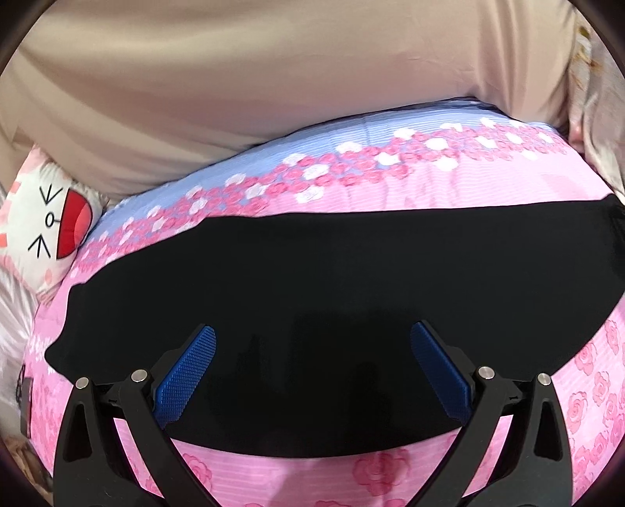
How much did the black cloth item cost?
Can't tell from the photo.
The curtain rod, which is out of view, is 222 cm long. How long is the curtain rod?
The curtain rod is 222 cm long.
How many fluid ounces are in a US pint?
16 fluid ounces
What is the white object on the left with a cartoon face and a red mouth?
It is a cushion.
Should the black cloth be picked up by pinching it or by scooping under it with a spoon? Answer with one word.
Pinching
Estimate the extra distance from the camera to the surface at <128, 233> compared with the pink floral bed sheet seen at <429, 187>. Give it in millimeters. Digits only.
132
